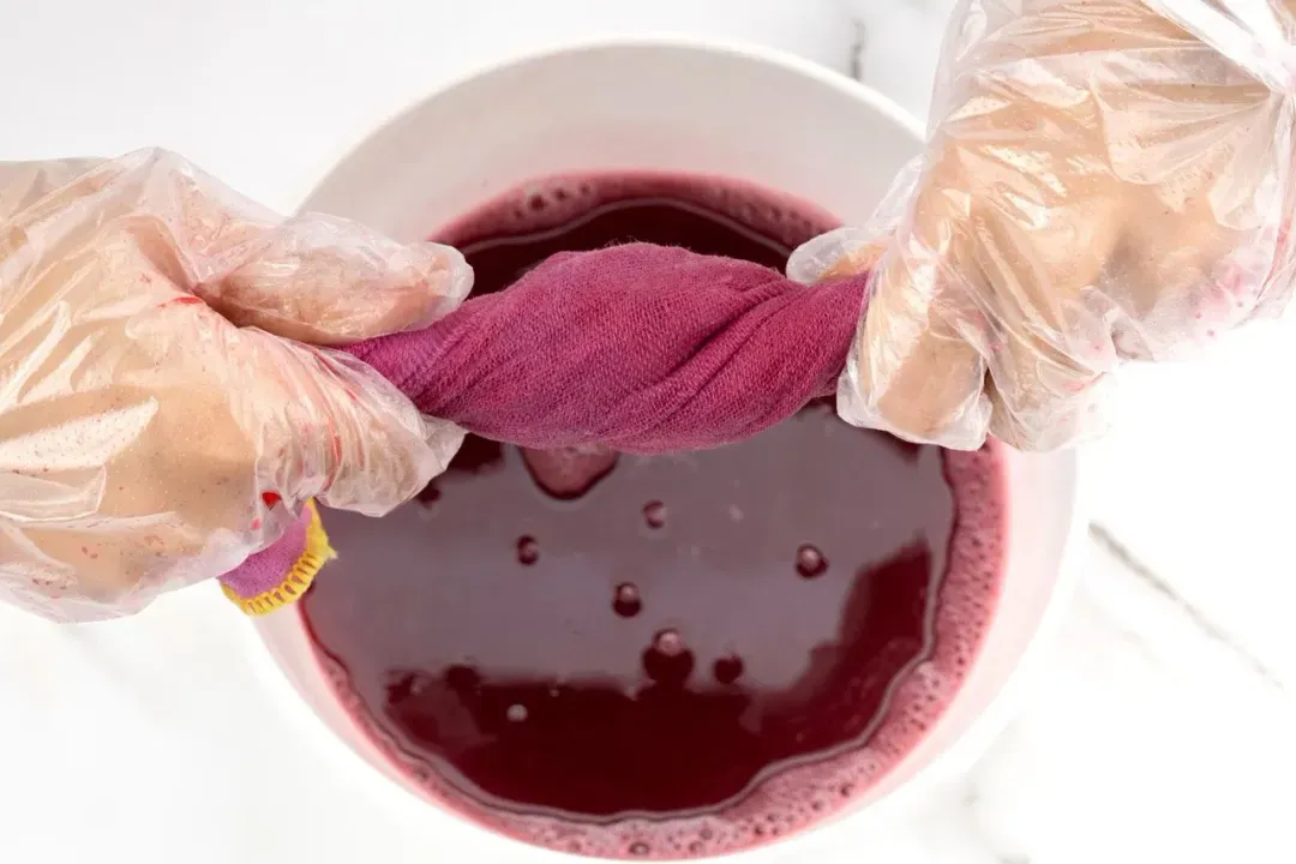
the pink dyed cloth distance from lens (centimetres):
54.9
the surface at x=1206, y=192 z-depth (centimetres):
50.8
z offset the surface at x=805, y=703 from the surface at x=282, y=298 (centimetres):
16.2
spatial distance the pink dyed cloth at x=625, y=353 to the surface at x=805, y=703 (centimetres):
23.8
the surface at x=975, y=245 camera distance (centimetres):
52.4
